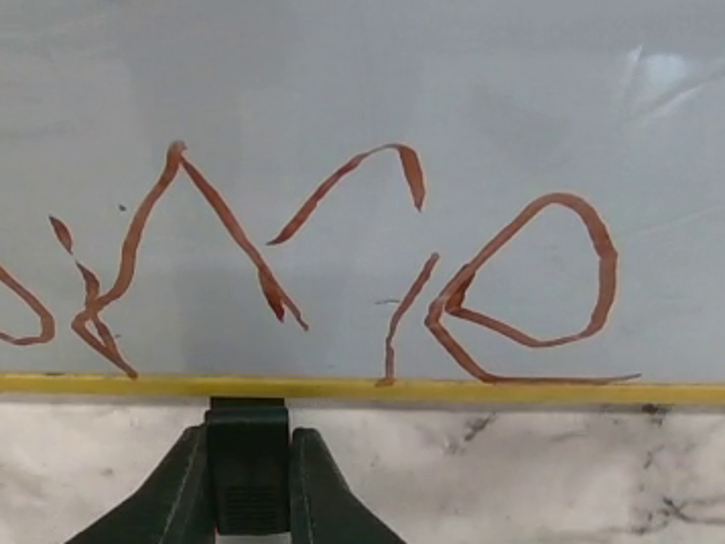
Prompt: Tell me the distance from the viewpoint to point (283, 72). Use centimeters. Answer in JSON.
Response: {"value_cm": 8}

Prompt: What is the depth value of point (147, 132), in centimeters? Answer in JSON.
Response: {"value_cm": 9}

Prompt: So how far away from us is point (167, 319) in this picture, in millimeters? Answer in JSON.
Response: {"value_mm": 115}

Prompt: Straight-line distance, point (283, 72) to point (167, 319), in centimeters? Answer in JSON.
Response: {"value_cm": 5}

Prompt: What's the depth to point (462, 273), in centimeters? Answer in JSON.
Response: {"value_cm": 11}

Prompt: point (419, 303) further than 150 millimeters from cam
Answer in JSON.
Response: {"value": false}

